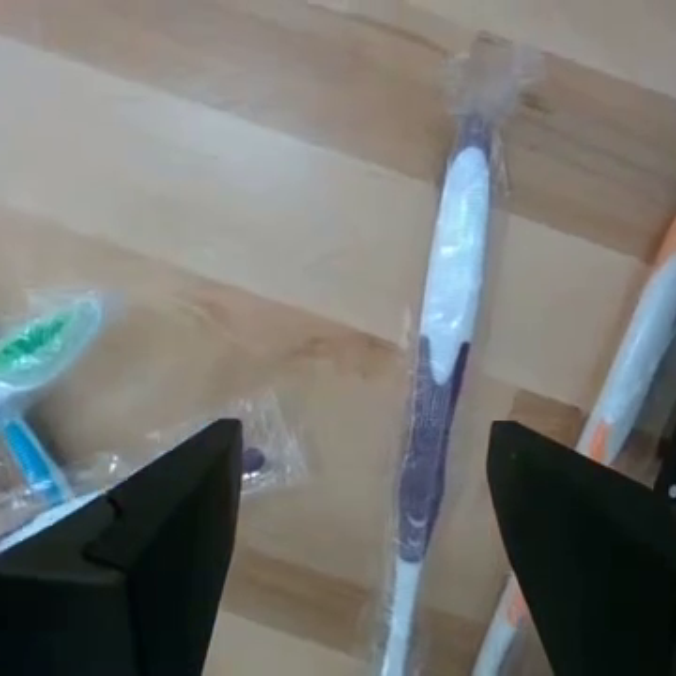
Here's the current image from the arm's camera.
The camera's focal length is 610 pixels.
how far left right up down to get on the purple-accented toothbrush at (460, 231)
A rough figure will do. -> 3 cm to the right / 3 cm up
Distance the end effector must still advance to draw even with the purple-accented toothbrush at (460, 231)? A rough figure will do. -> 6 cm
